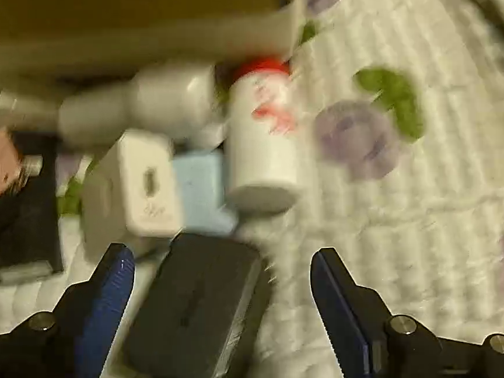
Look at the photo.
longest dimension the red-capped white bottle near column 265, row 140
=> 76 mm
Can the hand, opened 80 mm, get around the red-capped white bottle near column 265, row 140?
=> yes
I need to know which of the red-capped white bottle near column 265, row 140 and the black charger near column 198, row 312 is farther from the camera.
=> the red-capped white bottle
